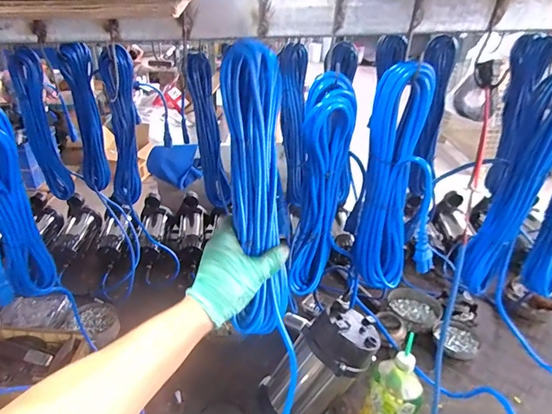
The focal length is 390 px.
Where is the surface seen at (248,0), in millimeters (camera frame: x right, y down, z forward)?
(-38, -261, 510)

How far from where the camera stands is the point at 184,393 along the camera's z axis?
2.745 ft

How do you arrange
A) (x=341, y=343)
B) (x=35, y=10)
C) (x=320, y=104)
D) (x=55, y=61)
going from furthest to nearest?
(x=55, y=61) → (x=341, y=343) → (x=320, y=104) → (x=35, y=10)

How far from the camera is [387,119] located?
556 mm

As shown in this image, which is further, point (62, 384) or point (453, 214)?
point (453, 214)

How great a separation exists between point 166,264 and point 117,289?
7.43 inches

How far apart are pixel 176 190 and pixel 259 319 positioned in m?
1.46

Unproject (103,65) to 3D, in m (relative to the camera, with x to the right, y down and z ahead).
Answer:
(-0.375, -0.303, 0.816)

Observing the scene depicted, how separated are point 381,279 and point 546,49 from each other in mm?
579

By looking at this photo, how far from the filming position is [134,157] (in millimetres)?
899

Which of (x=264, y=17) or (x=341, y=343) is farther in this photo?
(x=341, y=343)

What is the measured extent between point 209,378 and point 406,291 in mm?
621

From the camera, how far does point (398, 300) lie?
1143 mm

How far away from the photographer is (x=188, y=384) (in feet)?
2.80

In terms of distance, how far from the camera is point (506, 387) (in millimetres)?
933

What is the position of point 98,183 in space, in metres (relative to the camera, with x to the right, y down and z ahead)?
(-0.453, -0.059, 0.946)

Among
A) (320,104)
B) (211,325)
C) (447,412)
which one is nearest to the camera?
(211,325)

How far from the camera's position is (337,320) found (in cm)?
70.1

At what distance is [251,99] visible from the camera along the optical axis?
48.6cm

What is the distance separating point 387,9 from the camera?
21.34 inches

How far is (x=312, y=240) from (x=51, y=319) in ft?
2.46

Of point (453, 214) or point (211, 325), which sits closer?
point (211, 325)

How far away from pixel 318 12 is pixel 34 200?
1120mm
